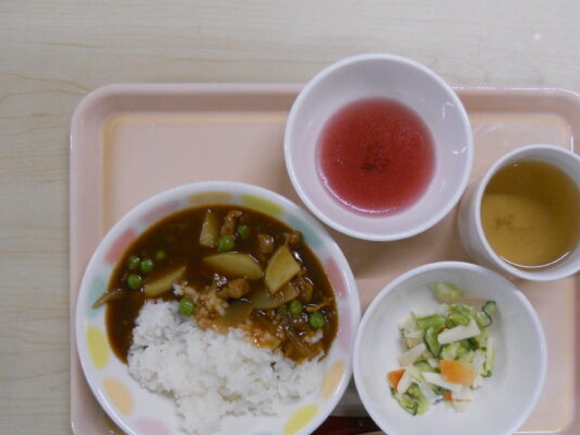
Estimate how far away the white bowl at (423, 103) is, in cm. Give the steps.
Edges: (283, 148), (474, 148)
Actual size ≈ 12.6 cm
Size in the image = 474 - 283 = 191 px
Focal length ≈ 650 px
Distance from the camera = focal length * actual size / size in the image = 650 * 12.6 / 191 = 42.9 cm
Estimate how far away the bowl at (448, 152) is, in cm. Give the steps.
Edges: (283, 148), (474, 148)
Actual size ≈ 12.6 cm
Size in the image = 474 - 283 = 191 px
Distance from the camera = focal length * actual size / size in the image = 650 * 12.6 / 191 = 42.9 cm
